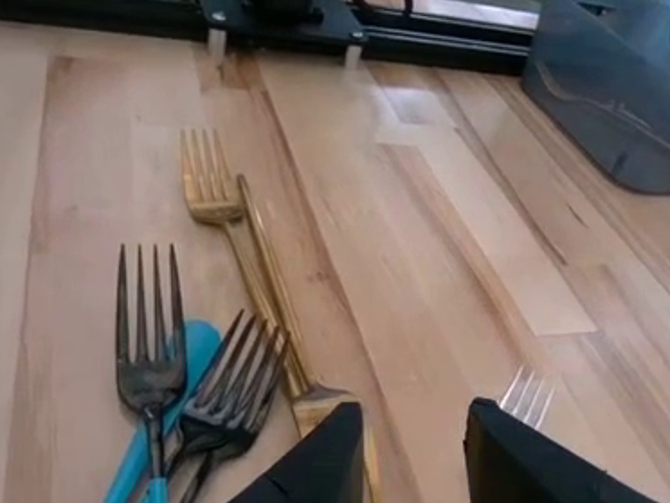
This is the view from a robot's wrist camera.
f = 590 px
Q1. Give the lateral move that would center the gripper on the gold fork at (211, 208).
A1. 8.9 centimeters left

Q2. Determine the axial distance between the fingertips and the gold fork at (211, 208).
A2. 20.1 centimeters

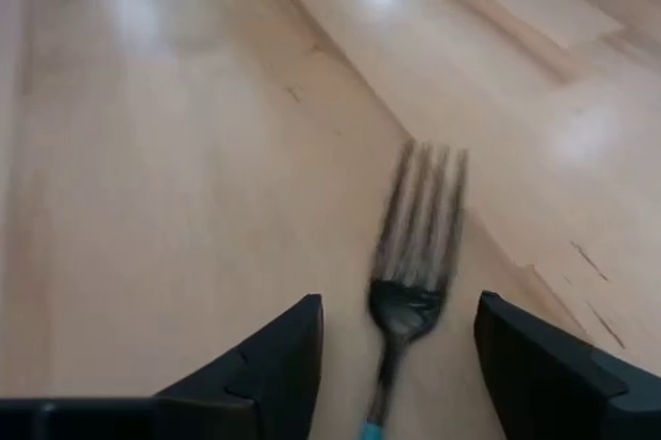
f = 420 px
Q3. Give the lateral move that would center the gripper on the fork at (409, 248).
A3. 0.2 centimeters right

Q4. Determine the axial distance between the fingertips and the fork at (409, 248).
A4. 2.0 centimeters

